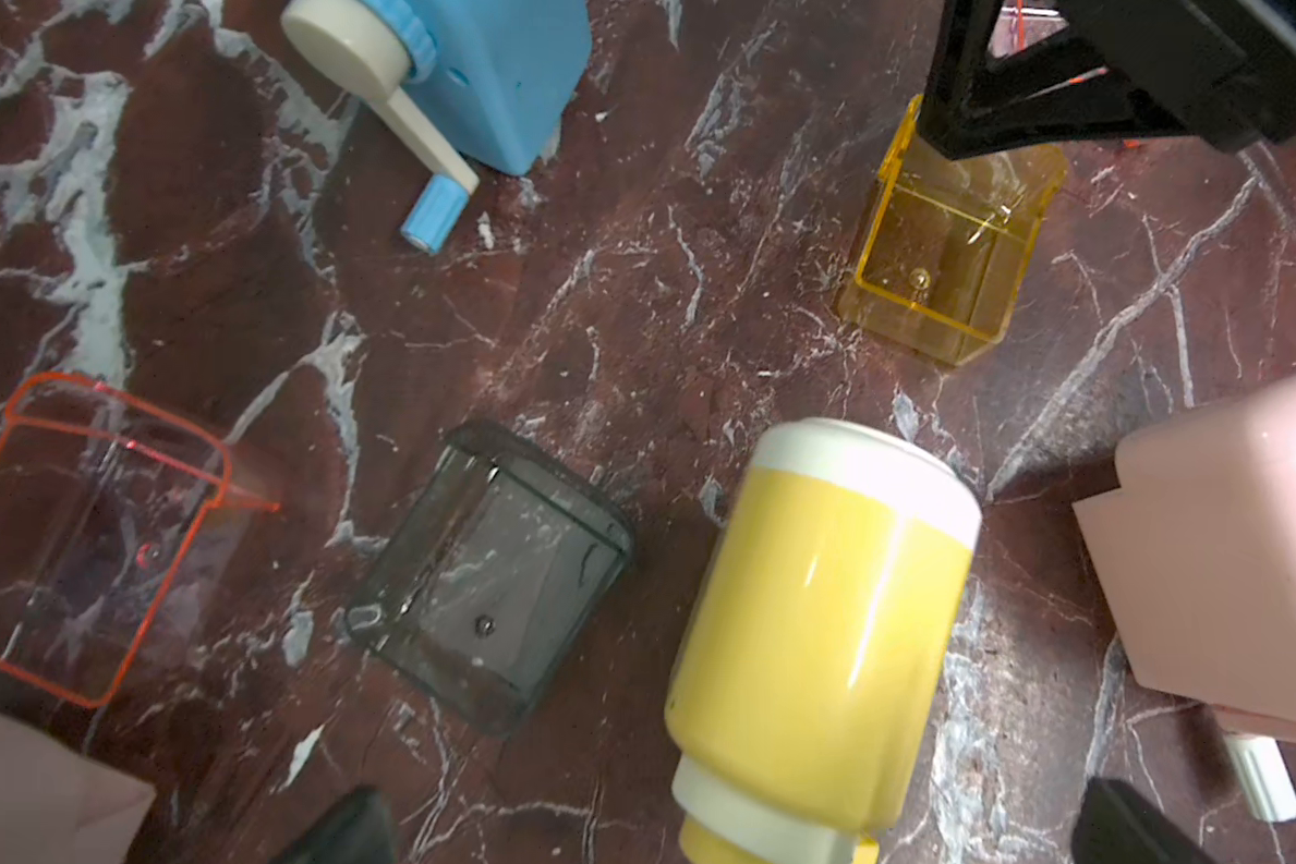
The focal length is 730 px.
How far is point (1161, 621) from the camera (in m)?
0.187
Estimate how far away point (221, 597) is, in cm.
19.7
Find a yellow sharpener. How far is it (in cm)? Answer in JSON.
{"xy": [823, 641], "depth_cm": 12.7}
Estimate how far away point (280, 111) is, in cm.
23.0
